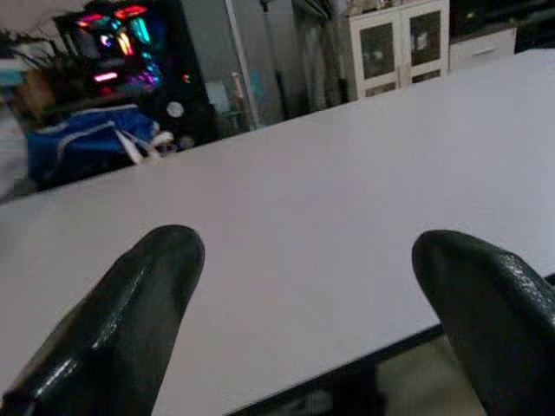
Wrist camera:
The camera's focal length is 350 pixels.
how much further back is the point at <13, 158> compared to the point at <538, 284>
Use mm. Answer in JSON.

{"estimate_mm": 824}

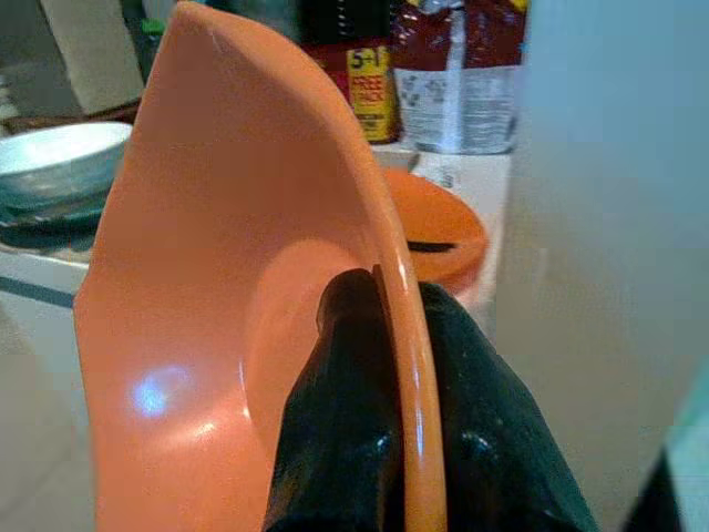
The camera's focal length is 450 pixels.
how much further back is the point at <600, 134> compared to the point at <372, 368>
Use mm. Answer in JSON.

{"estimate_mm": 104}

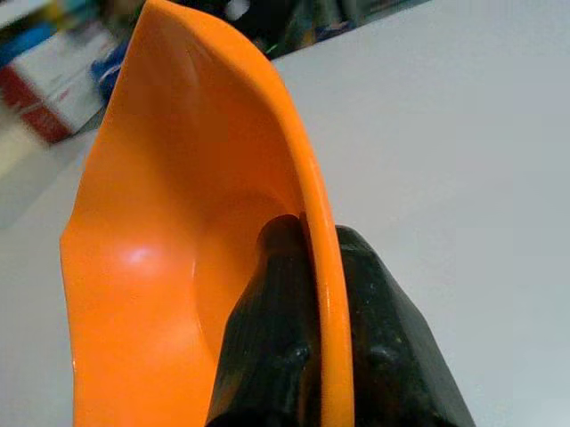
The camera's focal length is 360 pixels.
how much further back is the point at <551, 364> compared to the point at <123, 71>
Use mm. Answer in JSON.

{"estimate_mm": 46}

